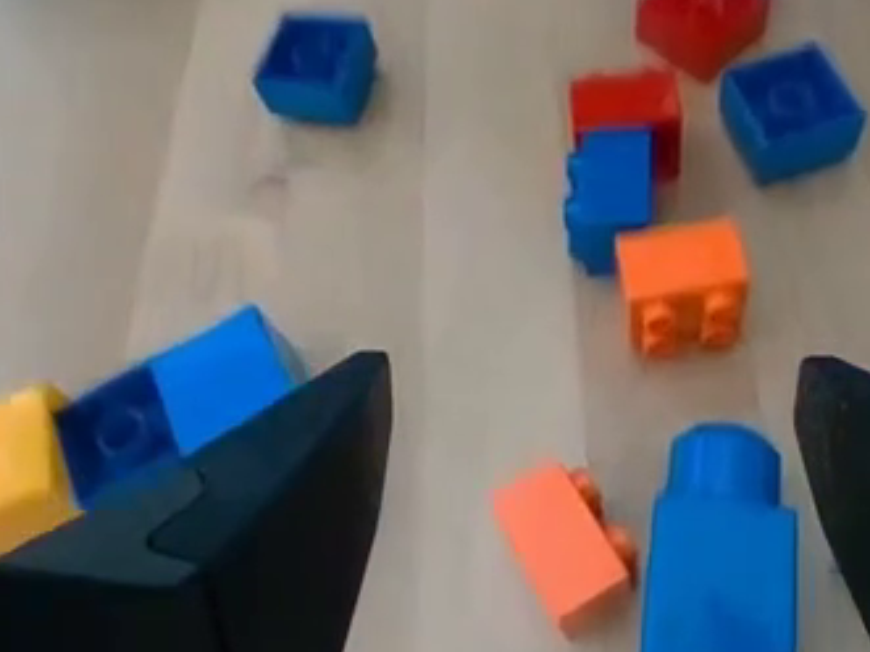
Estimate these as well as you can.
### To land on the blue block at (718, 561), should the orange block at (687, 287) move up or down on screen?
down

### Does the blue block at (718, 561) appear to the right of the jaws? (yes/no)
yes

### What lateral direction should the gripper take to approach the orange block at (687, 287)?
right

